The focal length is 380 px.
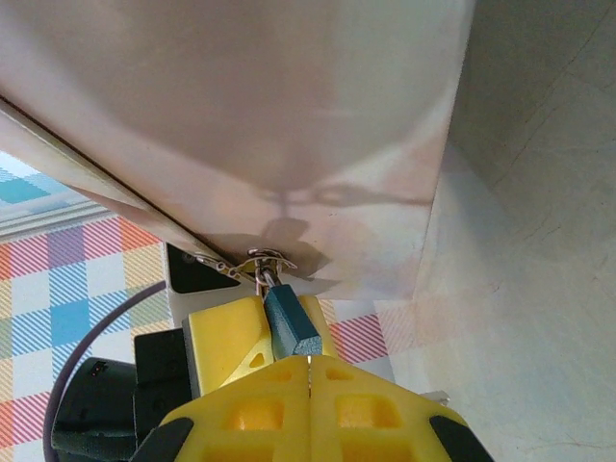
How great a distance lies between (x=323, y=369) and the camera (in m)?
0.082

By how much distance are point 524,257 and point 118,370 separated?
9.68 inches

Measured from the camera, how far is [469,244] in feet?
0.800

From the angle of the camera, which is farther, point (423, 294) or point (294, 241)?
point (423, 294)

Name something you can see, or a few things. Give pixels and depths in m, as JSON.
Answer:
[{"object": "key", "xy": [293, 322], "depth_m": 0.113}]

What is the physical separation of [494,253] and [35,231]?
0.990 m

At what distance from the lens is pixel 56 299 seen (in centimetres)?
83.7

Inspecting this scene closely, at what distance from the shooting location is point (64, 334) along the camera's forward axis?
32.10 inches

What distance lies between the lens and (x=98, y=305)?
0.828m

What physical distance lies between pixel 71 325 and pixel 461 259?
85.2 cm

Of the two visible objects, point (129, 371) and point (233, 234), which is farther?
point (129, 371)

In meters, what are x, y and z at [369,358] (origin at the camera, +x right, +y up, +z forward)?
(0.133, -0.256, 0.764)

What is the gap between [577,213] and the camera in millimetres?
143

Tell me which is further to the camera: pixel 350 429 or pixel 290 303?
pixel 290 303

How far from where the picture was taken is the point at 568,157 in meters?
0.140

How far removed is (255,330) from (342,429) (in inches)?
2.67

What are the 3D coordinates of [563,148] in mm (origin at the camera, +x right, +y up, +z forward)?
(98, 32, 142)

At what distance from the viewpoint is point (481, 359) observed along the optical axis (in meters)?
0.266
